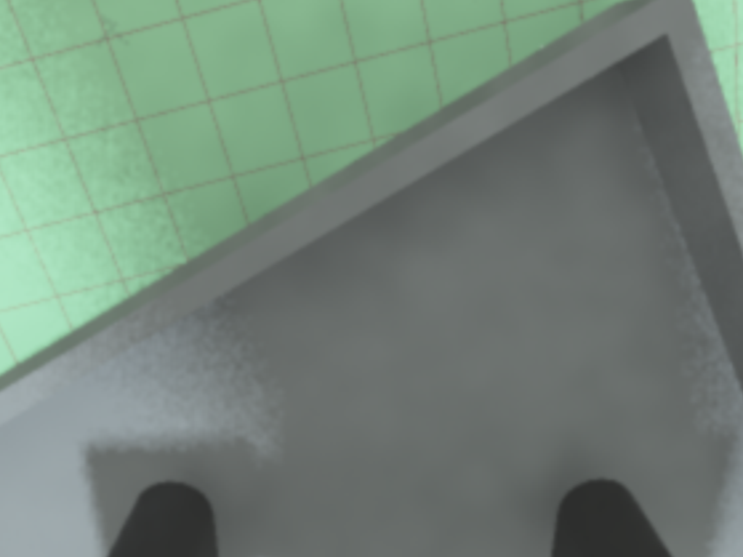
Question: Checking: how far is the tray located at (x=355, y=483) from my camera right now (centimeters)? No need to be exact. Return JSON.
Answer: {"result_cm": 11}

